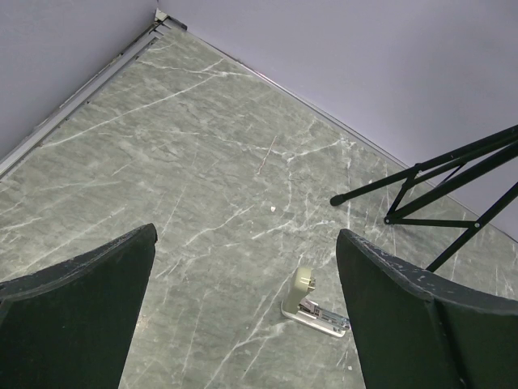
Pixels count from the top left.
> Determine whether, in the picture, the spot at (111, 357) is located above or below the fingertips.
below
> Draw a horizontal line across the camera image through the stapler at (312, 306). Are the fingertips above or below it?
above
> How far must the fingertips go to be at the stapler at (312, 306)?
317 mm
